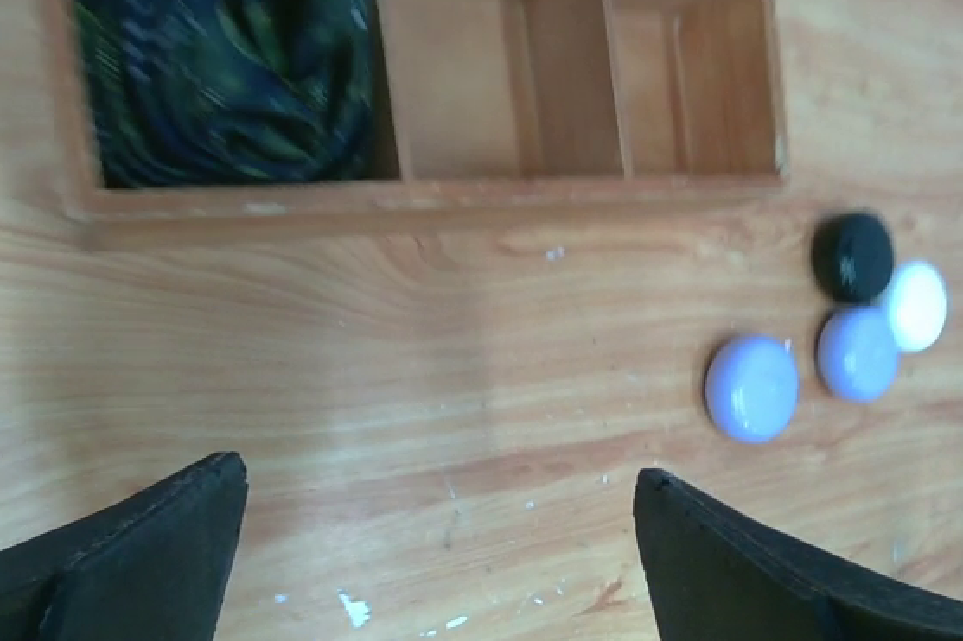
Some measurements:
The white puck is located 34 cm from the end effector's fingertips.
